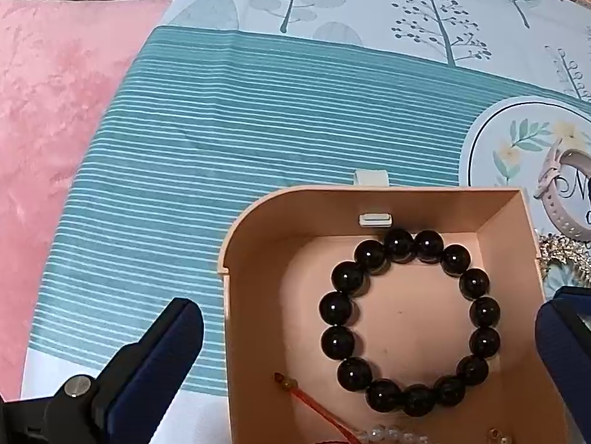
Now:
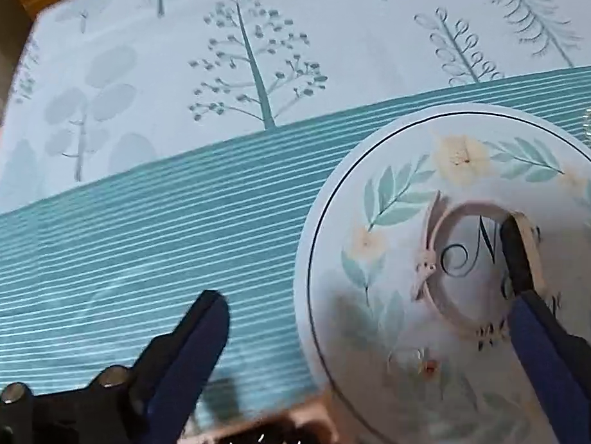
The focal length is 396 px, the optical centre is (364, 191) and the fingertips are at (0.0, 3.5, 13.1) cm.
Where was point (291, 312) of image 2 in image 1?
[456, 173]
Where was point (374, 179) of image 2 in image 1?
[516, 121]
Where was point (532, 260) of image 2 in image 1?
out of view
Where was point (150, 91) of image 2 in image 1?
[357, 5]
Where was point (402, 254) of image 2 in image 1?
[530, 169]
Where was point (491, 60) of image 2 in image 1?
[589, 91]
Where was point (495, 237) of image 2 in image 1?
[585, 185]
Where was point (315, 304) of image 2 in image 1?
[473, 174]
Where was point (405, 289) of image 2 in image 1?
[531, 189]
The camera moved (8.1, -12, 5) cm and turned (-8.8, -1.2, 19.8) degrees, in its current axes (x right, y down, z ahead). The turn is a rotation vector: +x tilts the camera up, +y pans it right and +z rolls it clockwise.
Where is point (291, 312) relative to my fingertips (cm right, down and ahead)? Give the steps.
In image 1: (456, 173)
Lens distortion: small
Without the rotation = (456, 173) rotated by (8.8, 1.2, -19.8) degrees = (445, 79)
Parallax in y = 79 - 312 = -233 px
Pixels from centre = 79 - 191 = -112 px
Depth = (focal length * move down - pixels from centre * move ahead) / parallax = (396 * (-12) - (-112) * 5) / (-233) = (-4752 - (-560)) / (-233) = -4192 / (-233) = 18.0 cm
Right of the camera: about -3.4 cm
Down from the camera: about 5.8 cm
From the fingertips = (right, down, depth) - fingertips = (-3.4, 5.8, 18.0) - (0.0, 3.5, 13.1) = (-3.4, 2.3, 4.9) cm
Between the fingers? no
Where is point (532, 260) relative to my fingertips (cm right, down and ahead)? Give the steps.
In image 1: out of view, so can't triangulate
Estimated depth: about 16.6 cm
Right of the camera: about 7.6 cm
Down from the camera: about 3.1 cm
From the fingertips = (right, down, depth) - fingertips = (7.6, 3.1, 16.6) - (0.0, 3.5, 13.1) = (7.6, -0.4, 3.5) cm
Between the fingers? no
